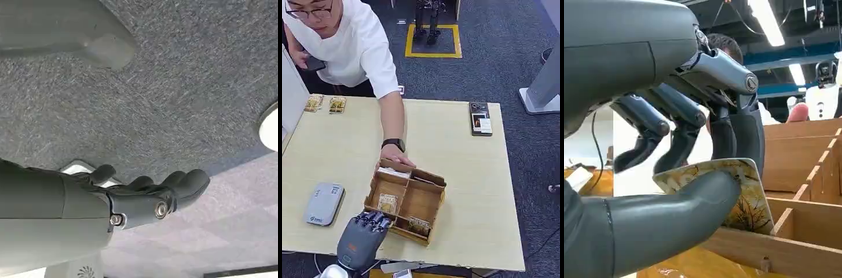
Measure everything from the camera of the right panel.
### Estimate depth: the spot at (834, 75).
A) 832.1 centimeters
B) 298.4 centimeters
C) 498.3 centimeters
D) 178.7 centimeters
D

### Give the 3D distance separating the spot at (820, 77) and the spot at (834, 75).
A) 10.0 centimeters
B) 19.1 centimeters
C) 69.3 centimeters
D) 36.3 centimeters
A

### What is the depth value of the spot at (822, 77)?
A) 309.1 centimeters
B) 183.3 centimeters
B

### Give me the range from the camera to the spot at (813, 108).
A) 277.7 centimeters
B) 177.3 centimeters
B

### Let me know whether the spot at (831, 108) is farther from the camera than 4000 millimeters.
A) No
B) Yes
A

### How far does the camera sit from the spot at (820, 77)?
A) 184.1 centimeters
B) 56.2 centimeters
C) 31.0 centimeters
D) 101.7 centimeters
A

